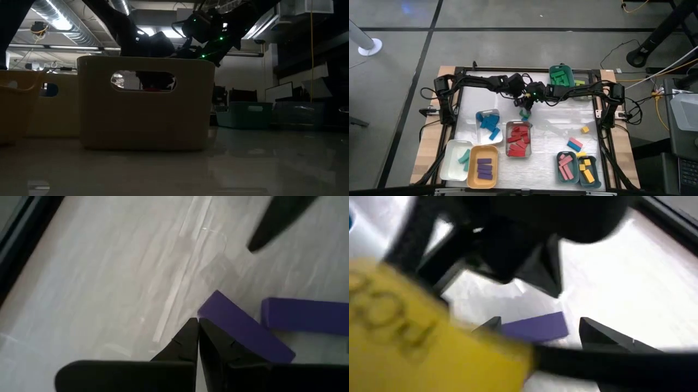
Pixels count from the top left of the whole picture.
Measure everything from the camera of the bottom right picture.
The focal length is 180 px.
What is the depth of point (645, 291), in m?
0.200
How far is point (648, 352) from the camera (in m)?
0.062
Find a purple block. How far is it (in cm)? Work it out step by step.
Pixel: (535, 326)
Opposite edges: (508, 336), (565, 323)
Span in pixels = √((565 − 508)² + (336 − 323)²) = 58 px
Actual span ≈ 6.2 cm
Distance from the camera = focal length × actual span / span in pixels = 180 × 6.2 / 58 = 19.2 cm
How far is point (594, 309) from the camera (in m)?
0.195
